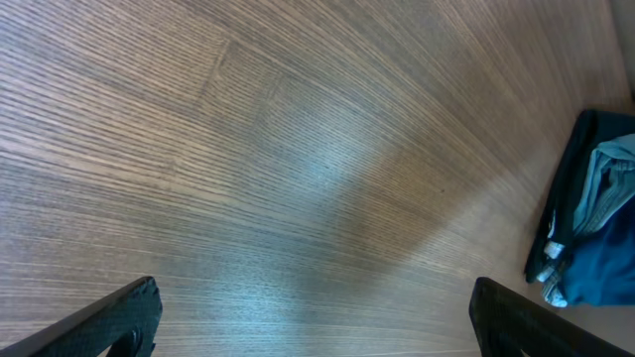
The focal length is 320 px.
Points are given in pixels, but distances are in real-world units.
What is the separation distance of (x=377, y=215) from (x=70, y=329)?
250mm

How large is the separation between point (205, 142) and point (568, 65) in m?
0.430

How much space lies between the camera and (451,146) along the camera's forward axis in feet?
1.033

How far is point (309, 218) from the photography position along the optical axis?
24.9 cm

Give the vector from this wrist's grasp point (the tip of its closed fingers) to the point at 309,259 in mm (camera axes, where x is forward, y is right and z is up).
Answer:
(169, -7, -32)

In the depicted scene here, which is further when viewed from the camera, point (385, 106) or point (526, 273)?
point (526, 273)

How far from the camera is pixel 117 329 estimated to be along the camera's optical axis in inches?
2.98

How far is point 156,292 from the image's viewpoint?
9.4 cm

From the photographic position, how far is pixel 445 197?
340 mm

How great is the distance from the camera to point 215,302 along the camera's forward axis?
23.1 cm

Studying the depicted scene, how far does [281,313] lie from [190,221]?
4.77 inches

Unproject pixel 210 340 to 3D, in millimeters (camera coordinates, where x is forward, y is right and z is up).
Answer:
(240, -81, -121)

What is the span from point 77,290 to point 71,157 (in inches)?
3.05

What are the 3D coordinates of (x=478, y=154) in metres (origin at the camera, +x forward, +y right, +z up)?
(0.346, 0.173, 0.027)

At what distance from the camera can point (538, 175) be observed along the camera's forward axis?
44.5 centimetres

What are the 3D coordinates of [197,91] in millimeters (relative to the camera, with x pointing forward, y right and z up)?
(176, -66, 48)

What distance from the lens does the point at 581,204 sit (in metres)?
0.459

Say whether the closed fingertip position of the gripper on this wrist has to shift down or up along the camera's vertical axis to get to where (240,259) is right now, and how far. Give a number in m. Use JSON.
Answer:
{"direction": "down", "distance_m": 0.023}

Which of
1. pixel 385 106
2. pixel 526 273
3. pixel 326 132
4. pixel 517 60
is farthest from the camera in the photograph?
pixel 526 273

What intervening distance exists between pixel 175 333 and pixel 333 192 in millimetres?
151

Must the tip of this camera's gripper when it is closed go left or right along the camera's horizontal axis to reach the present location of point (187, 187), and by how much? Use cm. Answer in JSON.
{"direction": "left", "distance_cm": 7.7}

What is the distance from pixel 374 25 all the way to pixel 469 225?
10.81 inches

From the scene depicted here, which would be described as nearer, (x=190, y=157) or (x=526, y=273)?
(x=190, y=157)

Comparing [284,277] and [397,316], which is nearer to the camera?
[284,277]

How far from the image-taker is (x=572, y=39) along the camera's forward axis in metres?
0.369

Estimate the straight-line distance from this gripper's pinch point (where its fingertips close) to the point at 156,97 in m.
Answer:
0.134

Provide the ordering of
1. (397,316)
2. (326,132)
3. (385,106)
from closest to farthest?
(326,132), (385,106), (397,316)
